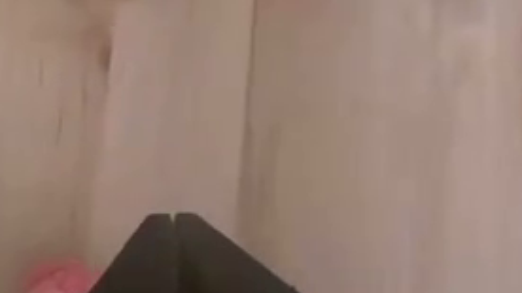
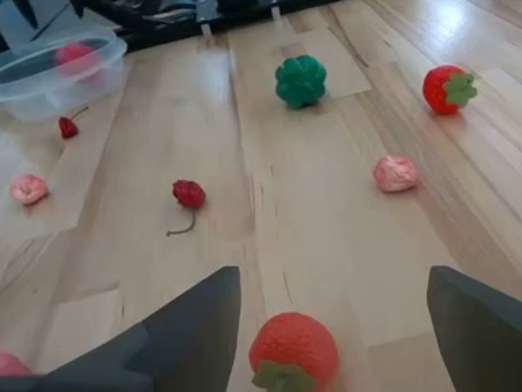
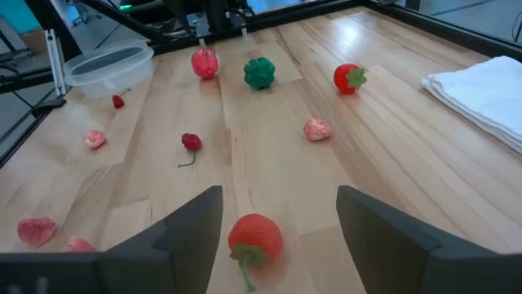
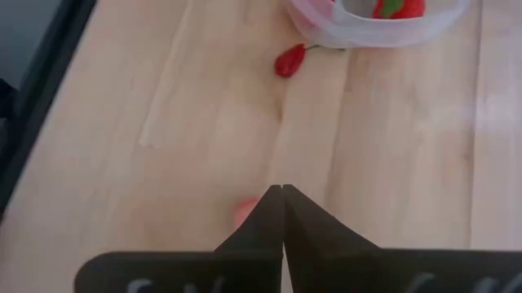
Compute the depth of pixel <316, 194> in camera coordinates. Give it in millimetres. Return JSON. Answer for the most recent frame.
{"value_mm": 196}
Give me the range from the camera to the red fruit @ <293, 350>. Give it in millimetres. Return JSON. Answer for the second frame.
{"value_mm": 186}
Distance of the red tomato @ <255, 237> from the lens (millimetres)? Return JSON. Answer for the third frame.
{"value_mm": 188}
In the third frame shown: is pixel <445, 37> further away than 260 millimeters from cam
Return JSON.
{"value": true}
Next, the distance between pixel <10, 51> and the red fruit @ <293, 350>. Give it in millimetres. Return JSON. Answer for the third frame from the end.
{"value_mm": 612}
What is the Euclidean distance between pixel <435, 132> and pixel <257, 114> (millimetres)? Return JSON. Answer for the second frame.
{"value_mm": 171}
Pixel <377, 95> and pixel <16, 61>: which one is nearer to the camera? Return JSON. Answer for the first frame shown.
{"value": "pixel <16, 61>"}
